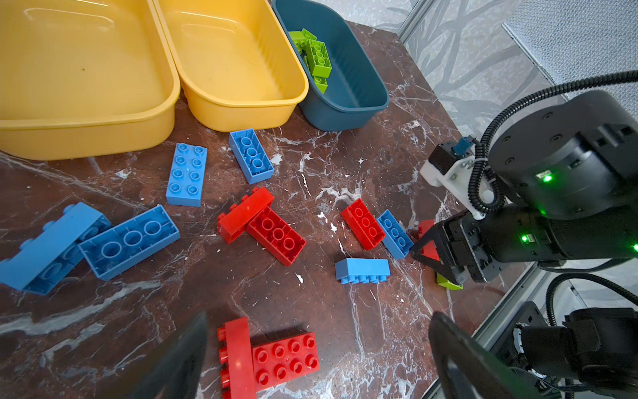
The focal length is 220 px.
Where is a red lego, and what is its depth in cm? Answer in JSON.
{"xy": [266, 227], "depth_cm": 26.6}
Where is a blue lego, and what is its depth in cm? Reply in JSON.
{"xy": [189, 160], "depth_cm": 25.2}
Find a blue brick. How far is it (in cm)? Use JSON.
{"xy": [116, 250], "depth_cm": 19.6}
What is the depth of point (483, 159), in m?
0.233
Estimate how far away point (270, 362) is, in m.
0.207
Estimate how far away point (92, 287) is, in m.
0.192
